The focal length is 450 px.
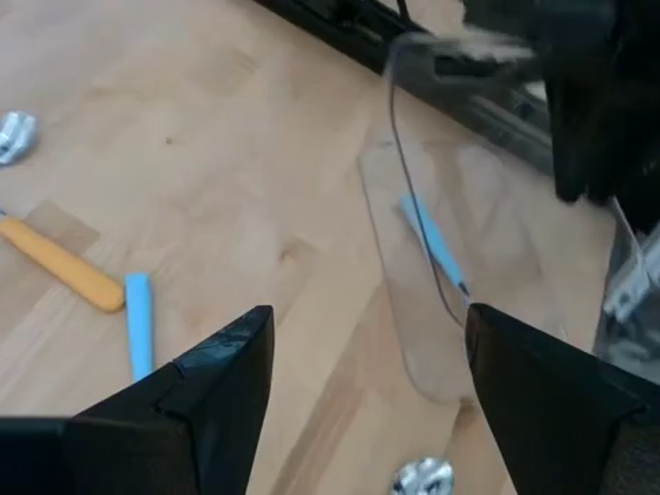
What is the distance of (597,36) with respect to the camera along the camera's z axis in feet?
0.55

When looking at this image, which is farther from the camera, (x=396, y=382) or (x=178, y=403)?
(x=396, y=382)

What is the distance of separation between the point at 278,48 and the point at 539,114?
0.875 feet

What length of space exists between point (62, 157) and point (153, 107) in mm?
81

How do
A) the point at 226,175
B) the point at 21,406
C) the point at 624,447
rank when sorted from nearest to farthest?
the point at 624,447 < the point at 21,406 < the point at 226,175

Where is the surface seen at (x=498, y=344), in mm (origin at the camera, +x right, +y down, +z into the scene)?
(33, 19, 87)

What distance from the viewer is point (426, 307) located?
34.9 centimetres

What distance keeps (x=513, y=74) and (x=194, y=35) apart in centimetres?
28.5

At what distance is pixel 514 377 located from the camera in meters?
0.08

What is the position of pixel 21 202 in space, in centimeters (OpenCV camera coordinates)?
(-21.3, -3.1, 30.2)

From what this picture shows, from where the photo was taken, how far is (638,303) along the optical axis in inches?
15.47

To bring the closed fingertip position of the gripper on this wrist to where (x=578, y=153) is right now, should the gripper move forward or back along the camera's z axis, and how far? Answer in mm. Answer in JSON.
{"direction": "forward", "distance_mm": 116}

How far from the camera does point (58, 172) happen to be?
0.32 metres

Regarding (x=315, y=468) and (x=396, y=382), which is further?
(x=396, y=382)

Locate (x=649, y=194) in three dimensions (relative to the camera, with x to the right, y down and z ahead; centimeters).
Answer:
(29.8, -5.0, 41.6)

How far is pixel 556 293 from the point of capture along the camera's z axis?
38.8 cm

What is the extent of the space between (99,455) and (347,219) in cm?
32.9

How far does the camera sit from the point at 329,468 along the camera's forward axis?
0.28m

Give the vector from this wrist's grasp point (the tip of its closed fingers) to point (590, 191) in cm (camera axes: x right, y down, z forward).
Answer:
(13.9, -5.2, 14.4)

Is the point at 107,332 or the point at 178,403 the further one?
the point at 107,332

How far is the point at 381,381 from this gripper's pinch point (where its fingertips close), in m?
0.22

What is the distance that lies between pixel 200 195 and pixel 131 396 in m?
0.29

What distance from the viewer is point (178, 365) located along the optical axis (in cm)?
7.3

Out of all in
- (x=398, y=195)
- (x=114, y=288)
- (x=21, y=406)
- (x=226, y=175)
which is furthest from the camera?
(x=398, y=195)

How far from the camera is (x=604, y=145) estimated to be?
0.22 meters

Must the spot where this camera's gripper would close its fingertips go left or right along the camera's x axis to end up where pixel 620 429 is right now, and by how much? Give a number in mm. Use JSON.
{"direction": "right", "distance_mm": 29}

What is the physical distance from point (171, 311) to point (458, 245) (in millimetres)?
237
